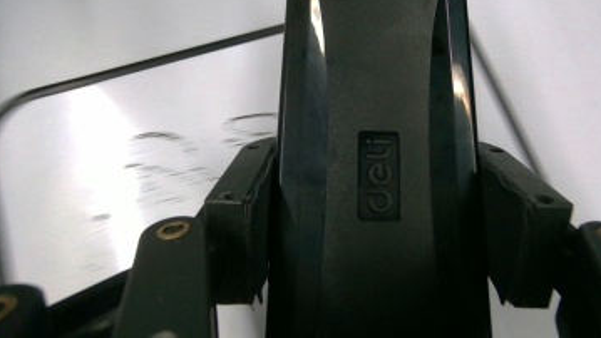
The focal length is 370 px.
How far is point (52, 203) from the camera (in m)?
0.104
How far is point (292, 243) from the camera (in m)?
0.074
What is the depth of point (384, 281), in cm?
7.2
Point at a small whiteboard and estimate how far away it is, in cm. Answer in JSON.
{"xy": [77, 171], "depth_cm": 10.7}
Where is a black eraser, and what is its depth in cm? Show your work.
Position in the image: (372, 144)
Edge pixels: (280, 144), (474, 144)
Apparent size = 474 - 280 = 194 px
Physical size ~ 4.2 cm
Depth = focal length * physical size / apparent size = 370 * 4.2 / 194 = 8.0 cm
